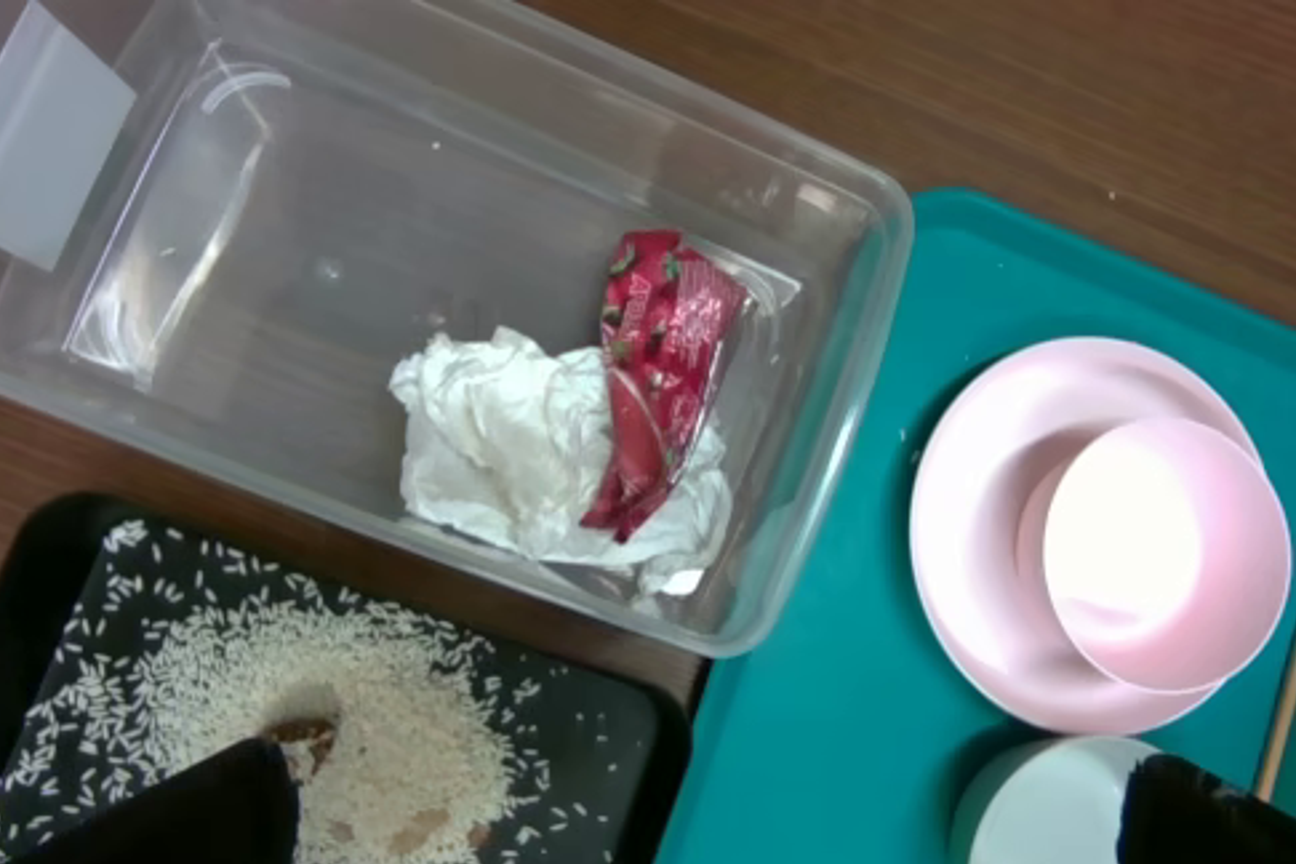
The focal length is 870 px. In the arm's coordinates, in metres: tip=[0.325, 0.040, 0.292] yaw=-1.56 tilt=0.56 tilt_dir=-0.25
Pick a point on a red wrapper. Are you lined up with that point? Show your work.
Red wrapper: at (670, 297)
Going straight down, the gripper lands at: (606, 624)
Offset right in the image ≈ 0.024 m
Offset up in the image ≈ 0.133 m
Image right, in the arm's axes = (cos(yaw), sin(yaw)) = (cos(-1.56), sin(-1.56)) = (0.011, -1.000)
Image up, in the arm's axes = (-sin(yaw), cos(yaw)) = (1.000, 0.011)
Move = offset right × image right + offset up × image up = 0.024 × (0.011, -1.000) + 0.133 × (1.000, 0.011) = (0.133, -0.023) m
Target = tip + move = (0.325, 0.040) + (0.133, -0.023) = (0.458, 0.017) m
Length of the move = √(0.133² + (-0.023)²) = 0.135 m
Lined up (within 0.02 m)? 0.135 ≥ 0.02, so no
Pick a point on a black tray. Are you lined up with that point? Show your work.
Black tray: at (60, 564)
Going straight down, the gripper lands at: (606, 624)
Offset right in the image ≈ -0.222 m
Offset up in the image ≈ 0.018 m
Image right, in the arm's axes = (cos(yaw), sin(yaw)) = (cos(-1.56), sin(-1.56)) = (0.011, -1.000)
Image up, in the arm's axes = (-sin(yaw), cos(yaw)) = (1.000, 0.011)
Move = offset right × image right + offset up × image up = -0.222 × (0.011, -1.000) + 0.018 × (1.000, 0.011) = (0.016, 0.222) m
Target = tip + move = (0.325, 0.040) + (0.016, 0.222) = (0.341, 0.262) m
Length of the move = √(0.016² + 0.222²) = 0.223 m
Lined up (within 0.02 m)? 0.223 ≥ 0.02, so no
